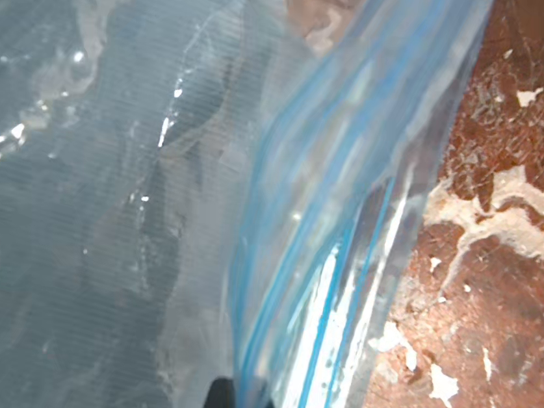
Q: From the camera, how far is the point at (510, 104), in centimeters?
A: Roughly 15.1 centimeters
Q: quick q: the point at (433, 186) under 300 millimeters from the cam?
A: Yes
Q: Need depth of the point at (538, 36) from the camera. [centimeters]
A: Roughly 15.0 centimeters
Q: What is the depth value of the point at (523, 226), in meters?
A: Roughly 0.156 meters
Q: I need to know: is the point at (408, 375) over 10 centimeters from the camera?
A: Yes
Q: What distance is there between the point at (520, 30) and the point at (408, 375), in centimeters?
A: Roughly 11.4 centimeters
